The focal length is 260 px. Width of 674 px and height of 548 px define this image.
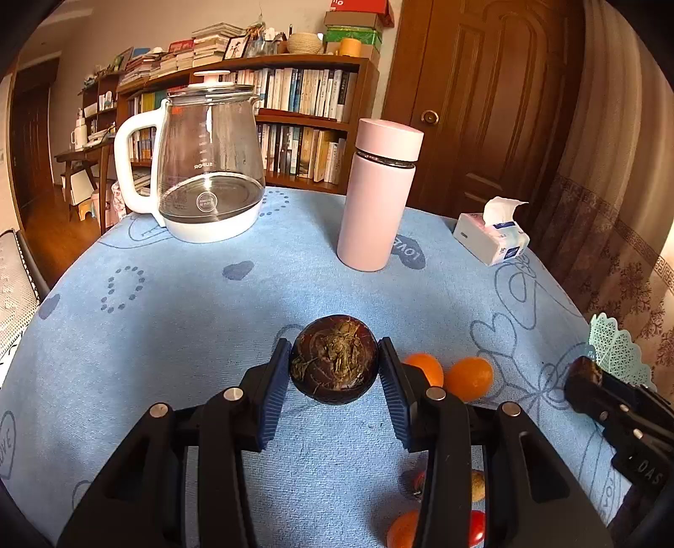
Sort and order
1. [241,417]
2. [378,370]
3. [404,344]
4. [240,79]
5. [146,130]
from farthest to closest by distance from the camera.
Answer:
1. [146,130]
2. [240,79]
3. [404,344]
4. [378,370]
5. [241,417]

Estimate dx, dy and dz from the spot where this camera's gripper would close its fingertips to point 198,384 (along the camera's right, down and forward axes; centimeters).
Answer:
(-9.7, 4.1, 2.6)

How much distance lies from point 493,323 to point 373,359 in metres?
0.218

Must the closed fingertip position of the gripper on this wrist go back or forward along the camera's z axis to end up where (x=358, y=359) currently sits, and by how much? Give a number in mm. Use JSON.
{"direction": "back", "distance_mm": 27}

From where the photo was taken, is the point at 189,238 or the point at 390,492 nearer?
the point at 390,492

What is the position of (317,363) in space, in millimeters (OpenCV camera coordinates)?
(-7, 35, 103)

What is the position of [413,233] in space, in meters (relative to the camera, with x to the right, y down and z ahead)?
(0.122, -0.068, 0.381)

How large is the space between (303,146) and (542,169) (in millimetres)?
1055

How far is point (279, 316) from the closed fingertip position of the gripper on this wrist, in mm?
100

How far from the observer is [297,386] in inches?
4.32

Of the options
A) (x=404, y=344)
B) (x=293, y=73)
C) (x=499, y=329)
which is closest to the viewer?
(x=404, y=344)

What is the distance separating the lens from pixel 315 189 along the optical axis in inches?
38.39

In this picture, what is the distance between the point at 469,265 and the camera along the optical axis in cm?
33.8

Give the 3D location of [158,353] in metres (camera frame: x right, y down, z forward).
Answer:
(-0.138, 0.059, 0.163)

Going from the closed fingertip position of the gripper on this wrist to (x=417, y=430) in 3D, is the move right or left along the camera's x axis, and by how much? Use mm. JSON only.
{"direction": "right", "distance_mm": 25}

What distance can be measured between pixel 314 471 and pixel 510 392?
18.7 cm

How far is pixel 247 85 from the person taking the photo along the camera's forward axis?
0.732 ft

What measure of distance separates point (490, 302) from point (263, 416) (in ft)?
0.985

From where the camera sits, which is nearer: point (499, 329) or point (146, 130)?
point (499, 329)

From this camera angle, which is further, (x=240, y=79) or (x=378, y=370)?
(x=240, y=79)

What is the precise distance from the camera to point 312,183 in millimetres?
993

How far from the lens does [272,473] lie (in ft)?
0.401

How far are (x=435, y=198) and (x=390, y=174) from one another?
0.957 meters

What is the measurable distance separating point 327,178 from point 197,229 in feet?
2.629

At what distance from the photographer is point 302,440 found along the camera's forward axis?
0.143 metres

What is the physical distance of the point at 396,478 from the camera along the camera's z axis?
0.423 feet

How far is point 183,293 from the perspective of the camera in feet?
0.702
